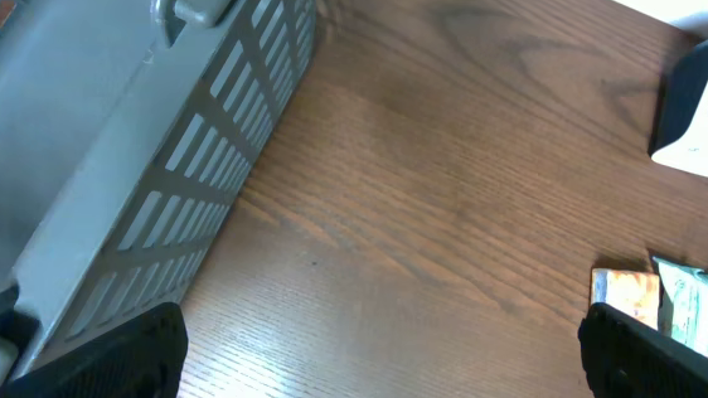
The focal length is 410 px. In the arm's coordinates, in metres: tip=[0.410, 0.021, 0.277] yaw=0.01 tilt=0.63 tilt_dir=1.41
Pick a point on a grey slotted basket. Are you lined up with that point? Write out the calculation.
Grey slotted basket: at (165, 168)
Going straight down, the gripper lands at: (341, 271)
Offset right in the picture ≈ -0.077 m
Offset up in the picture ≈ 0.050 m
Picture right, in the arm's axes = (cos(yaw), sin(yaw)) = (cos(0.01), sin(0.01)) = (1.000, 0.010)
Picture up, in the arm's axes = (-sin(yaw), cos(yaw)) = (-0.010, 1.000)
Move = offset right * picture right + offset up * picture up = -0.077 * (1.000, 0.010) + 0.050 * (-0.010, 1.000) = (-0.077, 0.049) m
Target = tip + move = (0.410, 0.021) + (-0.077, 0.049) = (0.333, 0.070) m
Distance to move = sqrt((-0.077)^2 + 0.049^2) = 0.091 m
Lined up (within 0.02 m)? 0.091 >= 0.02, so no
